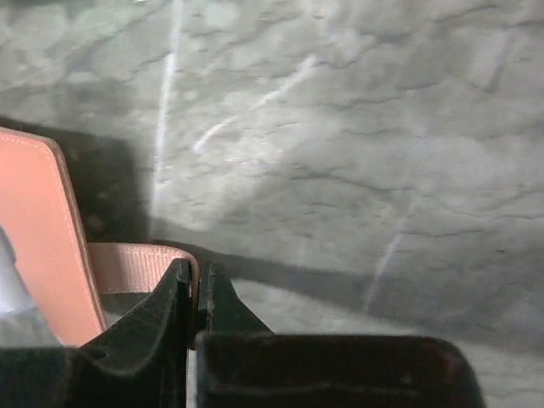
Operator: For my depth test, please say which of pixel x=58, y=8 and pixel x=459, y=6 is the farther object.
Robot: pixel x=58, y=8
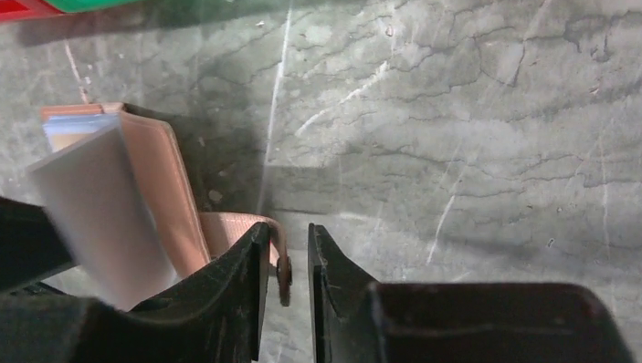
Operator: For my depth test, please say which of pixel x=40, y=38 and pixel x=333, y=254 is the farther object.
Robot: pixel x=40, y=38
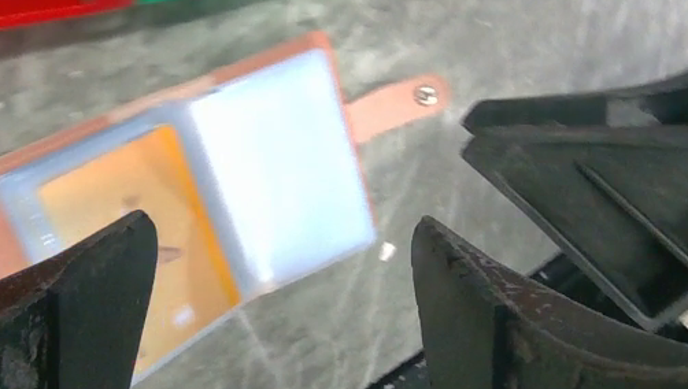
Operator: For my depth test, please say which of pixel x=384, y=118 and pixel x=592, y=80 is the farther object.
Robot: pixel x=592, y=80
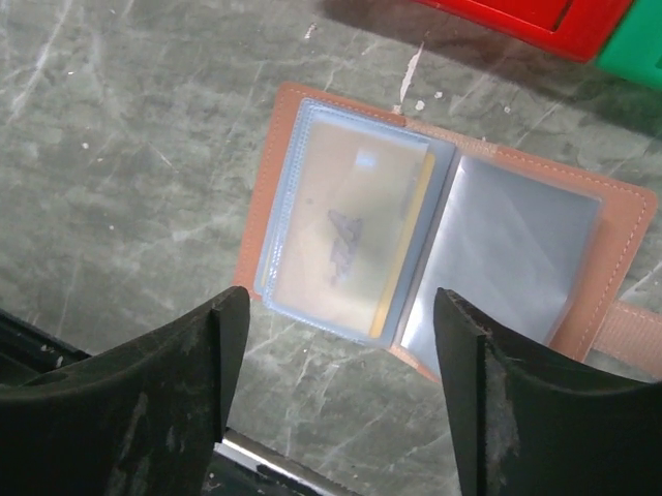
Operator: For my depth test, please say which of pixel x=142, y=420 and pixel x=426, y=473 is the farther object.
Robot: pixel x=426, y=473
